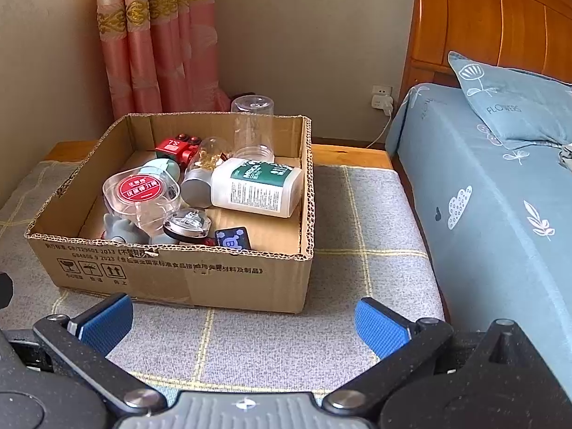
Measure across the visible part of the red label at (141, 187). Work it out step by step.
Physical span ≈ 5.1 cm
Edges: (115, 191), (165, 185)
Apparent span = √((165 − 115)² + (191 − 185)²) = 50 px
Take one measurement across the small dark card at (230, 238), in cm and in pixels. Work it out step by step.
Physical span ≈ 3.1 cm
Edges: (214, 238), (248, 238)
Apparent span = 248 − 214 = 34 px
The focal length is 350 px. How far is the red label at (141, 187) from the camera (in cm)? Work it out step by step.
Depth = focal length × physical span / apparent span = 350 × 5.1 / 50 = 35.7 cm
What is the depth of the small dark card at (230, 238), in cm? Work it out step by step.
Depth = focal length × physical span / apparent span = 350 × 3.1 / 34 = 31.9 cm
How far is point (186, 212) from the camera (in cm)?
31.4
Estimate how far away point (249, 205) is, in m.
0.345
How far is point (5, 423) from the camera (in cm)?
4.1
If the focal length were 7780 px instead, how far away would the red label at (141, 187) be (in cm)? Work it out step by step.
Depth = focal length × physical span / apparent span = 7780 × 5.1 / 50 = 793.6 cm
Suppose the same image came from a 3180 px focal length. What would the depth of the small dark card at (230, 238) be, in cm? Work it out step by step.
Depth = focal length × physical span / apparent span = 3180 × 3.1 / 34 = 289.9 cm
